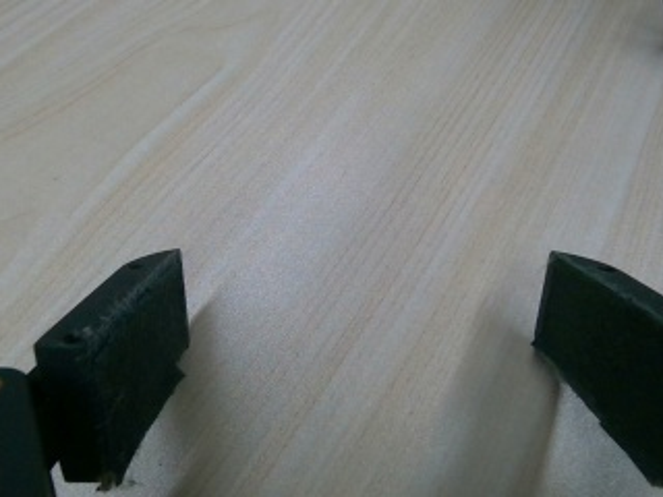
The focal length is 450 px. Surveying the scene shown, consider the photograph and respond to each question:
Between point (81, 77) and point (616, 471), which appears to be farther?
point (81, 77)

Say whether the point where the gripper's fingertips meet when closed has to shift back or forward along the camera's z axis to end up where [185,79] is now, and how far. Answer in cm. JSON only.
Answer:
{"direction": "forward", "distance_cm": 3.1}

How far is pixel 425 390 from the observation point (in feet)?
0.329

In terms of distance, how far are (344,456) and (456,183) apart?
3.07 inches

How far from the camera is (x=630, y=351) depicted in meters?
0.070

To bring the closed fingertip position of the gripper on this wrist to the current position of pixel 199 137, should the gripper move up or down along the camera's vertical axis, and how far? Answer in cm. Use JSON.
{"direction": "up", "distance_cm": 4.1}

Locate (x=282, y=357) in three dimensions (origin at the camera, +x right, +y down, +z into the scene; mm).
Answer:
(-11, 25, 103)

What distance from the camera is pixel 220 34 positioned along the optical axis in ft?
0.512

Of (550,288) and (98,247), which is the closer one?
(550,288)

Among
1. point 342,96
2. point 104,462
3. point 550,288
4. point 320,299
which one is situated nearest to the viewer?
point 104,462

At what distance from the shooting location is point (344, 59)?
15.2cm

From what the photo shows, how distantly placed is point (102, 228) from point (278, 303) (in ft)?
0.171

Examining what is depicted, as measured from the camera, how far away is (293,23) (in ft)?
0.525

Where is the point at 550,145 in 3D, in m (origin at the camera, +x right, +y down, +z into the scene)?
(0.065, -0.031, 0.135)

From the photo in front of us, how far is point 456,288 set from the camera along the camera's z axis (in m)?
0.112

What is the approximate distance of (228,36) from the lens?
156 mm

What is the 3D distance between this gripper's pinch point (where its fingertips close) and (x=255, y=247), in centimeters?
2.8

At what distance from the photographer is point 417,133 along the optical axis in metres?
0.137

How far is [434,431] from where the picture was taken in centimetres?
9.6

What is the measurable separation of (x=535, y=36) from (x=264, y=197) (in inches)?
4.56

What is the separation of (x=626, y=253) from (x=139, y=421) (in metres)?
0.121

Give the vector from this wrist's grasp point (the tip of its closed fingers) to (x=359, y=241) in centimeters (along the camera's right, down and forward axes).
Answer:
(0.0, -0.9, 0.4)

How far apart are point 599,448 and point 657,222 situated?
65 mm

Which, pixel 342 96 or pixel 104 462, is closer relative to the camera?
pixel 104 462

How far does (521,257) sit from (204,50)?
4.76 inches

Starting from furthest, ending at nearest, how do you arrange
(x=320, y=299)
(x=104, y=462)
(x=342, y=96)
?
(x=342, y=96)
(x=320, y=299)
(x=104, y=462)

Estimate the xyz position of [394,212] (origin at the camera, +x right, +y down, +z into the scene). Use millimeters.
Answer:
(17, -10, 123)
